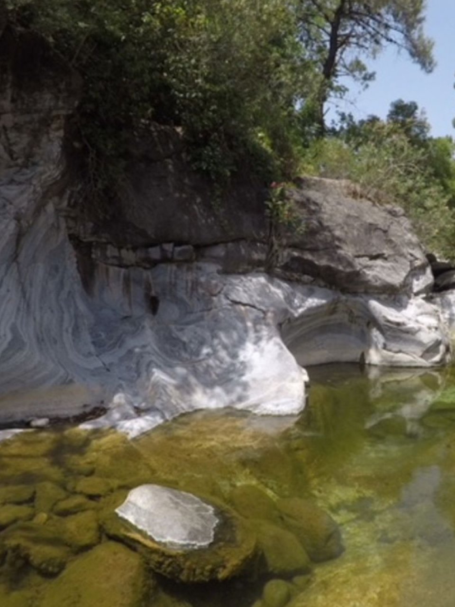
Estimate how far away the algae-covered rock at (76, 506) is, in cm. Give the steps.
Endpoints: (53, 513), (94, 500)
True size: about 35.5 cm
Size in the image = sqrt((94 - 53)^2 + (513 - 500)^2) = 43 px
Focal length: about 570 px
Distance from the camera = focal length * true size / size in the image = 570 * 35.5 / 43 = 470.6 cm
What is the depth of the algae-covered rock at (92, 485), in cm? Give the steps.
Endpoints: (76, 482), (115, 489)
True size: about 34.5 cm
Size in the image = sqrt((115 - 76)^2 + (489 - 482)^2) = 40 px
Distance from the camera = focal length * true size / size in the image = 570 * 34.5 / 40 = 491.6 cm
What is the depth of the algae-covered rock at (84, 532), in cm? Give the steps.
Endpoints: (83, 511), (83, 549)
True size: about 28.8 cm
Size in the image = 549 - 511 = 38 px
Distance from the camera = focal length * true size / size in the image = 570 * 28.8 / 38 = 432.0 cm
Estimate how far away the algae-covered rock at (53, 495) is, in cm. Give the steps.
Endpoints: (34, 496), (68, 496)
True size: about 28.3 cm
Size in the image = 68 - 34 = 34 px
Distance from the camera = focal length * true size / size in the image = 570 * 28.3 / 34 = 474.4 cm
